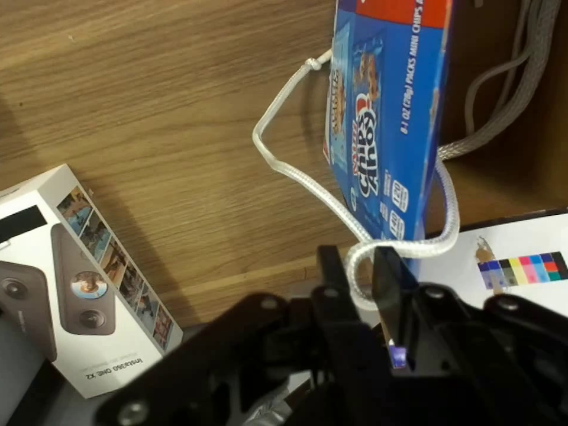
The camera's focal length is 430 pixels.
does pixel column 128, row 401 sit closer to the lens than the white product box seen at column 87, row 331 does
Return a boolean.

true

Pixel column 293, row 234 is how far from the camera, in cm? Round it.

About 44 cm.

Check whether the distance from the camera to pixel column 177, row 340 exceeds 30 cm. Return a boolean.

true

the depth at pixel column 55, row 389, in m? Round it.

Maybe 0.48 m.

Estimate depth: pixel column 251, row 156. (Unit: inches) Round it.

Its depth is about 16 in.

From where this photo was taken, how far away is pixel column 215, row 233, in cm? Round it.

Looks like 44 cm.

